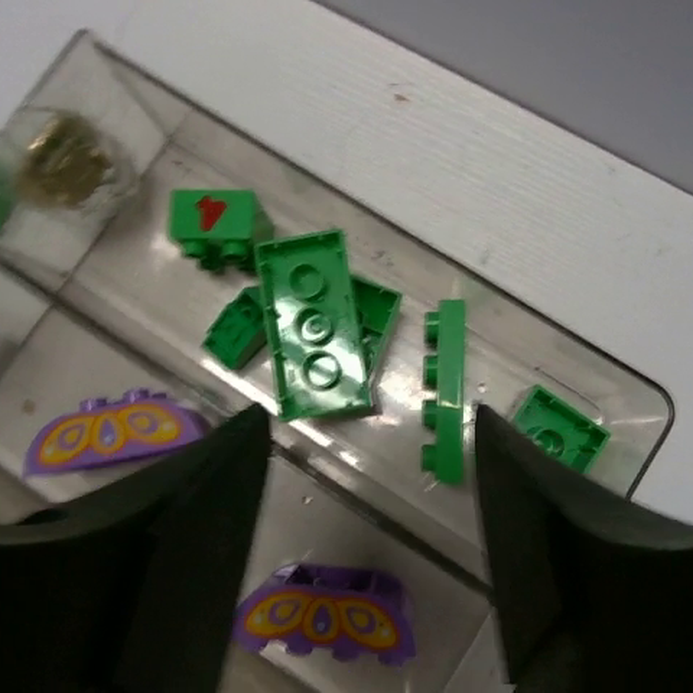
**If I'm facing the camera, should I look to my right or left of the small green brick at (x=215, y=224) to find the small dark green lego at (x=553, y=425)?**
left

**Suppose you trimmed away the left half of the picture. Would most of the small dark green lego at (x=553, y=425) remain?**
yes

**If the photo were read like a map with north at the top, which of the small green brick at (x=215, y=224) or the small dark green lego at (x=553, y=425) would be further south?**
the small dark green lego

**In OpenGL-style texture coordinates with v = 0 at the bottom of the image, which has the smaller v, the small green brick at (x=215, y=224) or the small dark green lego at (x=553, y=425)?**
the small dark green lego

